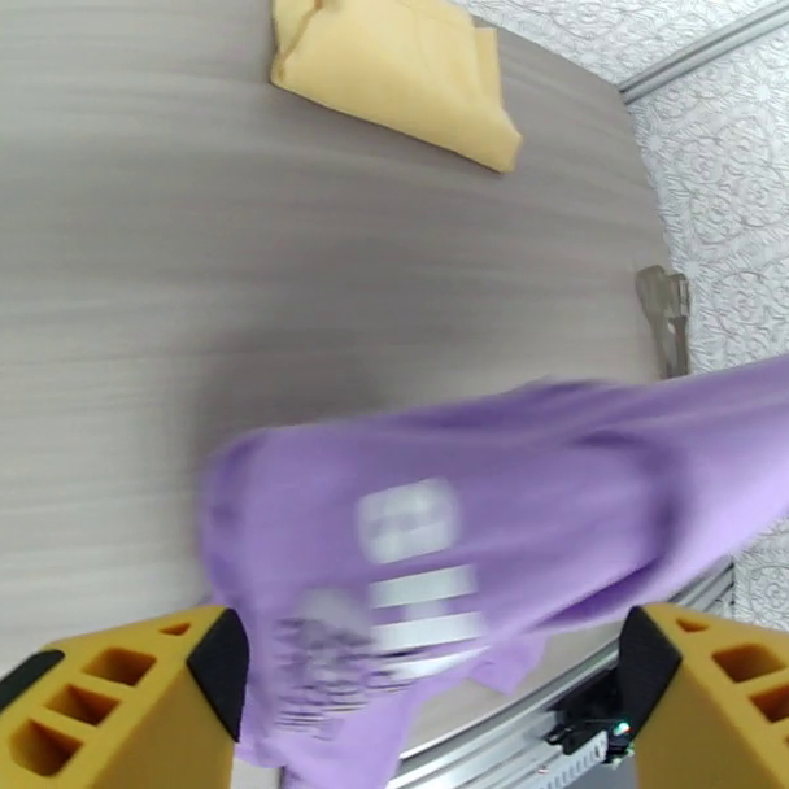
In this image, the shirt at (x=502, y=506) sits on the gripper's right.
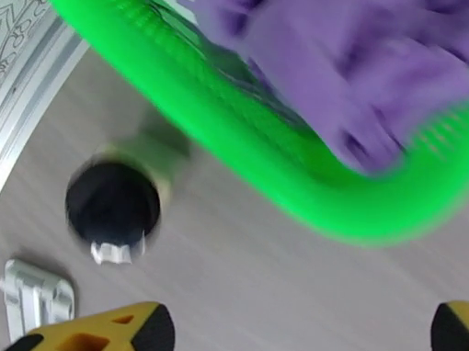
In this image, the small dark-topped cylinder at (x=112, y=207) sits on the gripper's left.
